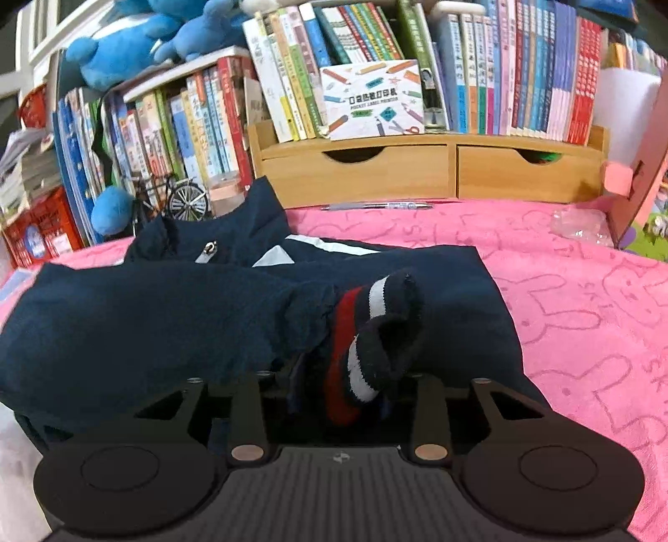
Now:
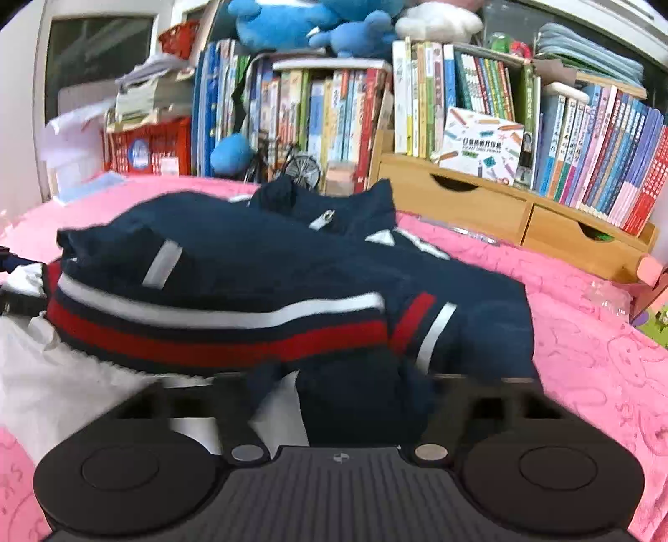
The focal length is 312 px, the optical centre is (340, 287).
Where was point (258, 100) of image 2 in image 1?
[121, 141]
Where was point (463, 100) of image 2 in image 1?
[339, 57]
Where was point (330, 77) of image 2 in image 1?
[185, 87]
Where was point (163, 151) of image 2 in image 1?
[52, 231]
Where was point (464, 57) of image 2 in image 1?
[326, 11]
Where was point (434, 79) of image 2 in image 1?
[299, 46]
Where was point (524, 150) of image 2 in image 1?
[426, 89]
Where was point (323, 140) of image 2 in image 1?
[198, 159]
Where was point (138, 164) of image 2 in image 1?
[37, 253]
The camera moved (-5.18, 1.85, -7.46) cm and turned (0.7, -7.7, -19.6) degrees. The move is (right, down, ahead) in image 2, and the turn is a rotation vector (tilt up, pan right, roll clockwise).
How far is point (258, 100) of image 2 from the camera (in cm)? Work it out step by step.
Match in image 1: (121, 141)
Lens distortion: too large to triangulate
Depth by eye ≈ 47.5 cm
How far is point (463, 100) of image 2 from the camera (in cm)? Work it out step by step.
Match in image 1: (339, 57)
Lens distortion: too large to triangulate
Depth by eye ≈ 40.8 cm
